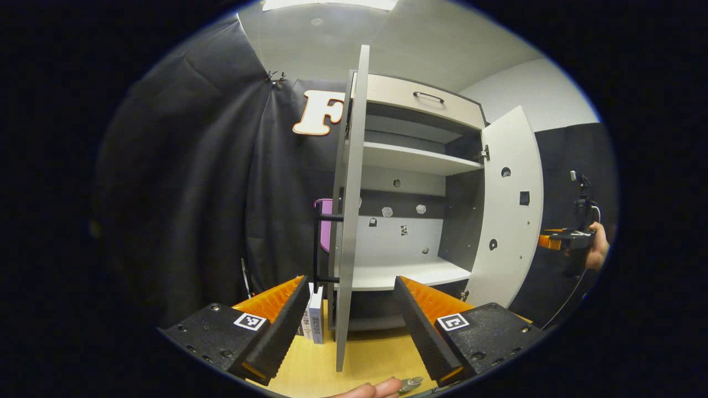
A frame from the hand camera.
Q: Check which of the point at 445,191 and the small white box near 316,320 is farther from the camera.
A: point at 445,191
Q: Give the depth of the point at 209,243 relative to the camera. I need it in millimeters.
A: 446
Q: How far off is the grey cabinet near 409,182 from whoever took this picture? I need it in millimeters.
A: 737
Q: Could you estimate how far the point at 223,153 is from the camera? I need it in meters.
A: 0.492
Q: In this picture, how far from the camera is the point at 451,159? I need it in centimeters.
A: 48.8
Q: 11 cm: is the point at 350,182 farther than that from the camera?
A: Yes
